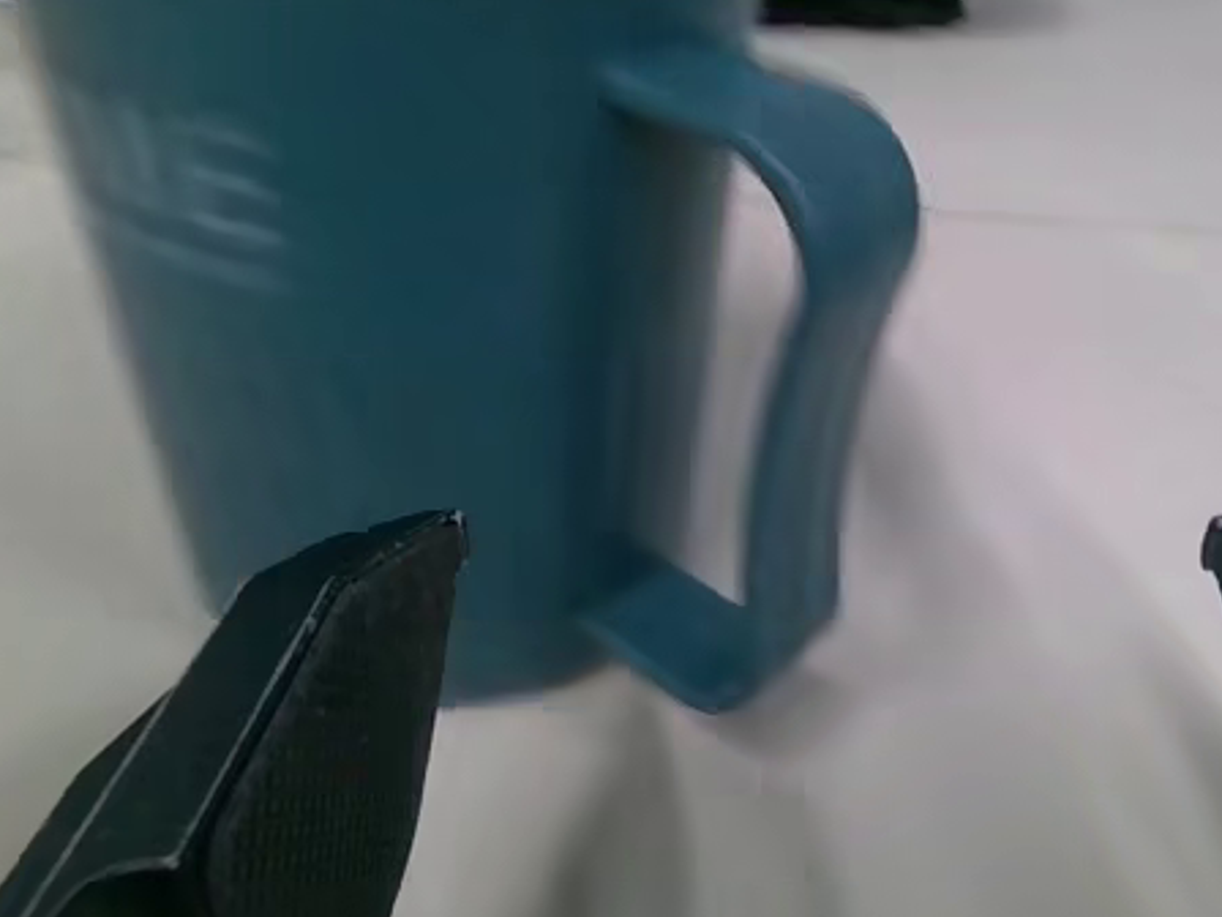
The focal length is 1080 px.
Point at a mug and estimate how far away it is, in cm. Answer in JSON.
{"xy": [519, 195], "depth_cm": 10.6}
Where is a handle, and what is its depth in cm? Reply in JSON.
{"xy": [830, 200], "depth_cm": 10.4}
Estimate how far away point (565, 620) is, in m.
0.144
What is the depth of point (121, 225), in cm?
11.0
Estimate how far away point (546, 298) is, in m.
0.114
